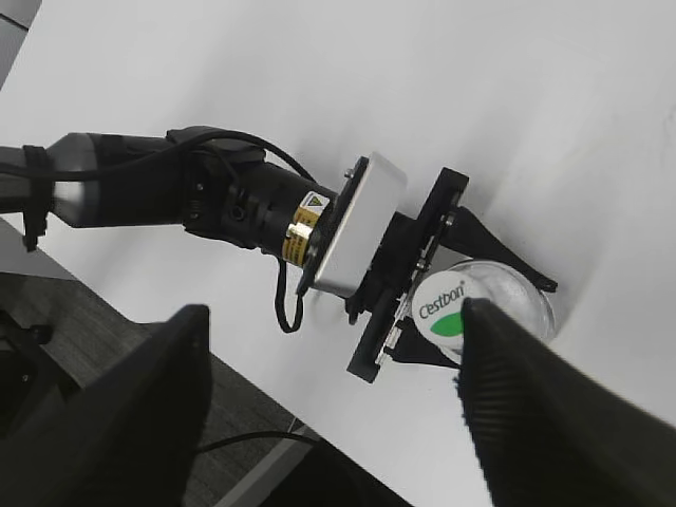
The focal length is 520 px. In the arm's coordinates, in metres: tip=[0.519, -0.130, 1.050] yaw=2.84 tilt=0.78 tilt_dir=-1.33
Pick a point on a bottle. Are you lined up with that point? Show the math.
Bottle: pixel (518, 301)
Where the gripper would land if lowered vertically: (447, 344)
Gap right in the image ≈ 0.022 m
Gap up in the image ≈ 0.021 m
Image right, in the arm's axes = (cos(yaw), sin(yaw)) = (cos(2.84), sin(2.84)) = (-0.955, 0.297)
Image up, in the arm's axes = (-sin(yaw), cos(yaw)) = (-0.297, -0.955)
Move = gap right * image right + gap up * image up = 0.022 * (-0.955, 0.297) + 0.021 * (-0.297, -0.955) = (-0.027, -0.014) m
New position = tip + move = (0.519, -0.130) + (-0.027, -0.014) = (0.492, -0.144) m
Distance to move = sqrt((-0.027)^2 + (-0.014)^2) = 0.030 m
Lined up (within 0.02 m)? 0.030 >= 0.02, so no
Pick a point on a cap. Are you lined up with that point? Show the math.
Cap: pixel (446, 311)
Where the gripper would land if lowered vertically: (447, 344)
Gap right in the image ≈ 0.000 m
Gap up in the image ≈ 0.014 m
Image right, in the arm's axes = (cos(yaw), sin(yaw)) = (cos(2.84), sin(2.84)) = (-0.955, 0.297)
Image up, in the arm's axes = (-sin(yaw), cos(yaw)) = (-0.297, -0.955)
Move = gap right * image right + gap up * image up = 0.000 * (-0.955, 0.297) + 0.014 * (-0.297, -0.955) = (-0.004, -0.013) m
New position = tip + move = (0.519, -0.130) + (-0.004, -0.013) = (0.515, -0.143) m
Distance to move = sqrt((-0.004)^2 + (-0.013)^2) = 0.014 m
Lined up (within 0.02 m)? 0.014 < 0.02, so yes
